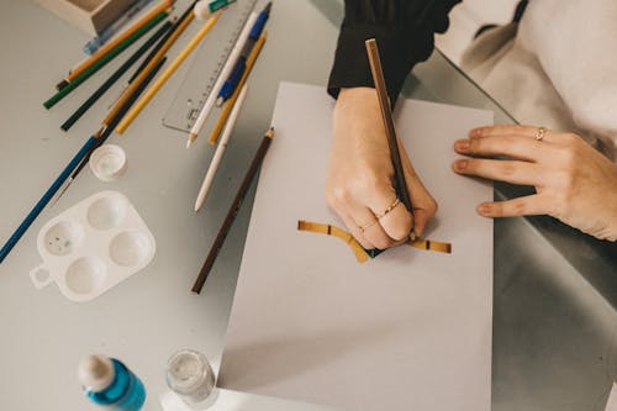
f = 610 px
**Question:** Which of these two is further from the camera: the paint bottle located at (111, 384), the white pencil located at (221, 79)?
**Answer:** Between the paint bottle located at (111, 384) and the white pencil located at (221, 79), the greater distance from the camera belongs to the white pencil.

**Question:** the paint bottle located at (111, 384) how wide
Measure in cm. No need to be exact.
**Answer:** The paint bottle located at (111, 384) is approximately 3cm in width.

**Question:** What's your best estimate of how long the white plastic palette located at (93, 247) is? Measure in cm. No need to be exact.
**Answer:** The estimate for the length of the white plastic palette located at (93, 247) is 11cm.

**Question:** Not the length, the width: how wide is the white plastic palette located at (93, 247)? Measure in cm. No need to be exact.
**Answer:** The real width of the white plastic palette located at (93, 247) is roughly 8cm.

